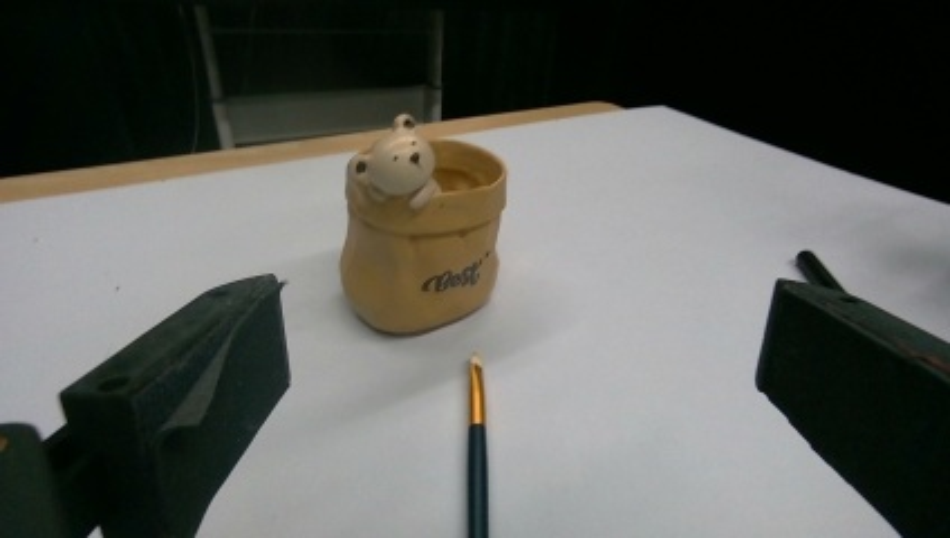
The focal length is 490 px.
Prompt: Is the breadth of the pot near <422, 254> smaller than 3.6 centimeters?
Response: no

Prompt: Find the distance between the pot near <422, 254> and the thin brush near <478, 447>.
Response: 8.6 centimeters

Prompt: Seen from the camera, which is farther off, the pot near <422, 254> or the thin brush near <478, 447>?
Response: the pot

